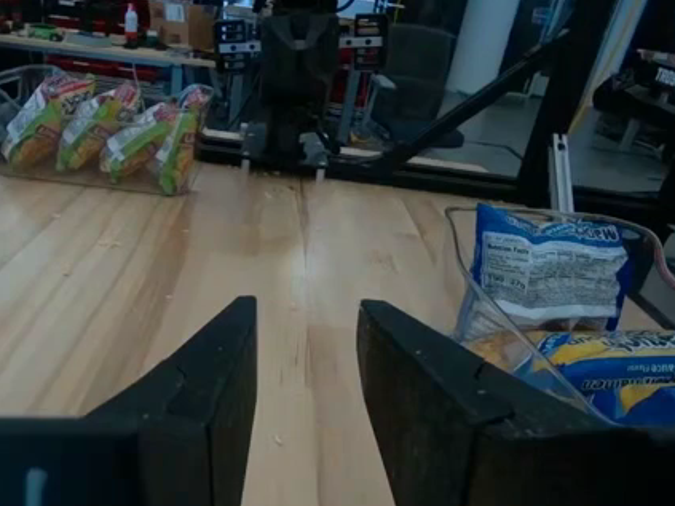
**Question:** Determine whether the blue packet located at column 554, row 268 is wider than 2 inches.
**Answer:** Yep

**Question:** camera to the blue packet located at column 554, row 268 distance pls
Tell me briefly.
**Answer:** Depth: 14.4 inches.

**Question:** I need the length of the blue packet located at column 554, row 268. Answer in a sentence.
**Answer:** I'd put the blue packet located at column 554, row 268 at 4.8 inches.

